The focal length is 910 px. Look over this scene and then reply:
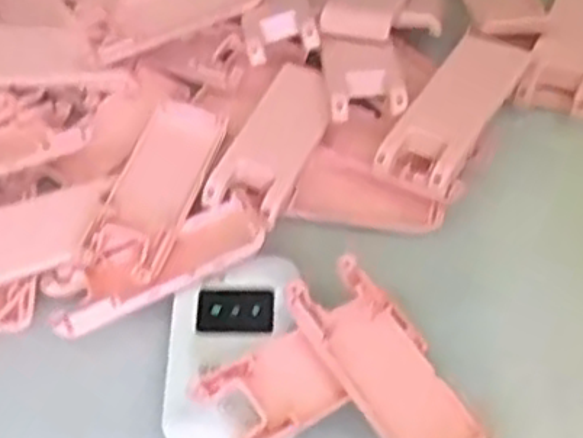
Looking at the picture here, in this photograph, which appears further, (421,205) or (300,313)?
(421,205)

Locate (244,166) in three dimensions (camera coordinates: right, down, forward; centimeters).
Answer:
(-2.3, -2.6, 44.7)

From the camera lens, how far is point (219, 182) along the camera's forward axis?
0.446 m

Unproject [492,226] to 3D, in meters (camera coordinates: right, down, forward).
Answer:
(0.097, 0.004, 0.440)

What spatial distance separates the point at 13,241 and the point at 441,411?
0.695 feet

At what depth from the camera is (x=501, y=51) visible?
47.5cm

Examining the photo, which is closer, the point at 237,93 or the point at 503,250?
the point at 503,250

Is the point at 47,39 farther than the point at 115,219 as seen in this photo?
Yes

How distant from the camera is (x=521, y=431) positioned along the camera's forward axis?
376 mm

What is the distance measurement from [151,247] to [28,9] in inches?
7.39

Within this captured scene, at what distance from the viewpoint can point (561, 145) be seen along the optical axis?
0.470 m

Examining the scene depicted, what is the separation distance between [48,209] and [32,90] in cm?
8.3

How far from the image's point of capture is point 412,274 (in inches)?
16.72

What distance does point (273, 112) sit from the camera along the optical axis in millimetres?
461

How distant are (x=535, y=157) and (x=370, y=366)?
0.492ft

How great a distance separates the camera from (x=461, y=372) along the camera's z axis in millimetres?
396

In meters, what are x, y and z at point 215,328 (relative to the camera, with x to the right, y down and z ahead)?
(-0.034, 0.049, 0.405)

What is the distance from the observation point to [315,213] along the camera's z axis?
45.2 centimetres

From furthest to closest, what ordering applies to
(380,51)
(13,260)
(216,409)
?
(380,51)
(13,260)
(216,409)

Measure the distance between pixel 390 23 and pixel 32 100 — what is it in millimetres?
195

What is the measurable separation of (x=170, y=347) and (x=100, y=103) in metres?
0.153

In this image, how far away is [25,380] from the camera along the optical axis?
403 millimetres

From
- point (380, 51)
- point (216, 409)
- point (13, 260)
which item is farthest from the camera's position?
point (380, 51)
